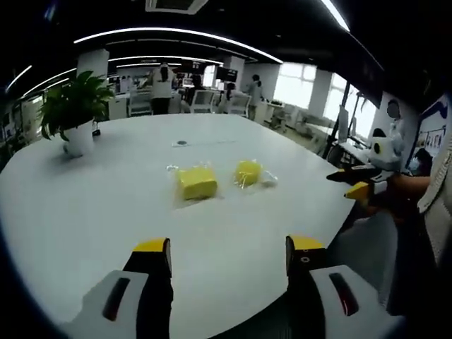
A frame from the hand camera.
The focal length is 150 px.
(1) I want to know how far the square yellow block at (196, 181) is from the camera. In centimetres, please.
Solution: 33.2 cm
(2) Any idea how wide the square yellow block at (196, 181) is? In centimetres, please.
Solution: 8.5 cm
